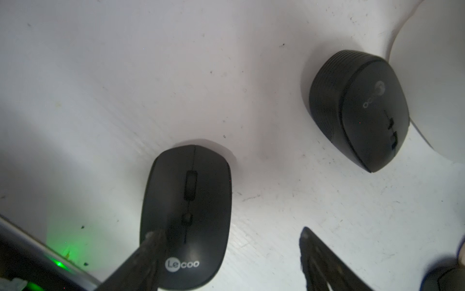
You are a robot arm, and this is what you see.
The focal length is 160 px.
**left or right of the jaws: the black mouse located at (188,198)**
left

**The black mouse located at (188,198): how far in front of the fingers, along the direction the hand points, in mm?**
~14 mm

